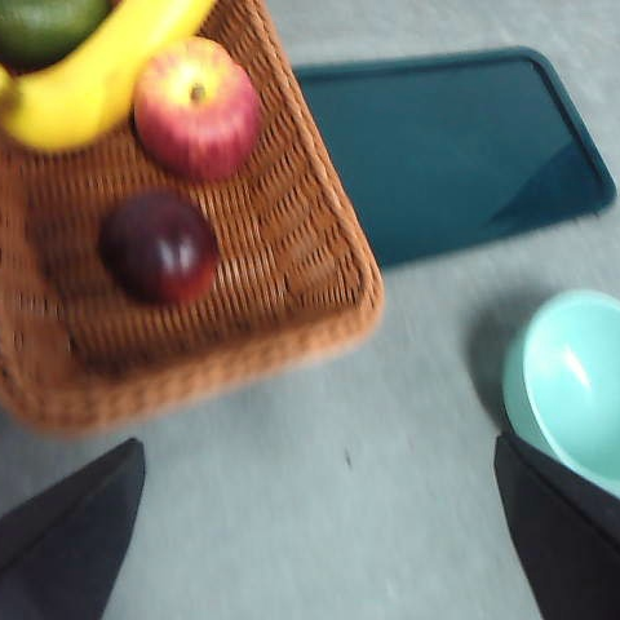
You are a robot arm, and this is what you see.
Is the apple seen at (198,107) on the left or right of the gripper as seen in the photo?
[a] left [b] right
[a]
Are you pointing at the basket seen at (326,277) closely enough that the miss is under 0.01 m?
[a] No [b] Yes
[a]
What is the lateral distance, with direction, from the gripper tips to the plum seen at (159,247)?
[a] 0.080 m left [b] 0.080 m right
[a]
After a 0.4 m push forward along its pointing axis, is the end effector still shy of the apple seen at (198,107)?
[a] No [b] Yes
[a]
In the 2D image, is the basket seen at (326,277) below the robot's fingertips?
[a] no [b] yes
[a]
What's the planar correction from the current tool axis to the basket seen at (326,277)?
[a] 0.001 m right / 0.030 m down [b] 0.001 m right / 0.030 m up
[a]
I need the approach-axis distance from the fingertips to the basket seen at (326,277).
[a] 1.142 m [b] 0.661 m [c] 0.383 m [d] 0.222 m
[d]
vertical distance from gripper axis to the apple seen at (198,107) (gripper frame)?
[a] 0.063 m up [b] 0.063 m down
[a]
